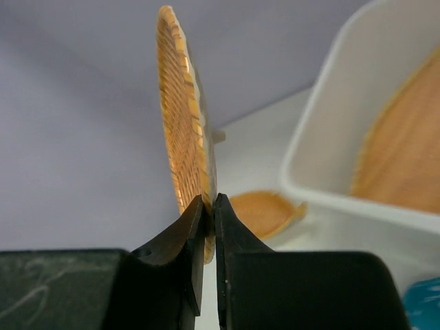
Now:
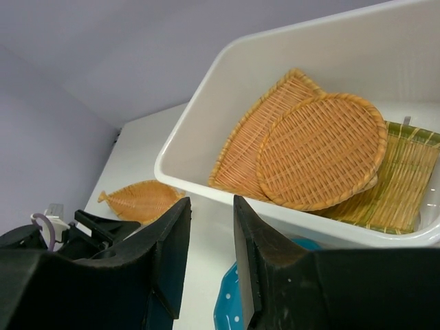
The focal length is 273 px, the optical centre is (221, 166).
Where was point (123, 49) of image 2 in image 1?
[211, 50]
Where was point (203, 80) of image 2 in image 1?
[328, 58]
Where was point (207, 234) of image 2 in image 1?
hidden
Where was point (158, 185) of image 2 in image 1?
[263, 196]
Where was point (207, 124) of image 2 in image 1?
[337, 115]
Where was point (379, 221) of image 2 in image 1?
out of view
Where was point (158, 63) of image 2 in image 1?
[250, 58]
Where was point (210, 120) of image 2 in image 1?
[340, 109]
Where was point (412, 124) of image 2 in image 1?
out of view
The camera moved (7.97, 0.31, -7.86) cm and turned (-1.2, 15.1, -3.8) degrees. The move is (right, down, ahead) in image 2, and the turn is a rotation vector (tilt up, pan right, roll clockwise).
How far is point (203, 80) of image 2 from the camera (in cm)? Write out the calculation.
Match in image 1: (328, 58)
Lens distortion: small
With the camera's turn undone = (328, 58) rotated by (1.2, -15.1, 3.8) degrees = (258, 63)
Shift in x = 258 − 203 = 55 px
Pixels from centre = 258 − 221 = 37 px
Depth = (focal length × move right − pixels from centre × move ahead) ÷ shift = (273 × 7.97 − 37 × (-7.86)) ÷ 55 = (2175.81 − (-290.82)) ÷ 55 = 2466.63 ÷ 55 = 44.8 cm
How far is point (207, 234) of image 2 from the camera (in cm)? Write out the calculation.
Match in image 1: hidden, so can't triangulate
Depth by eye ≈ 48.3 cm
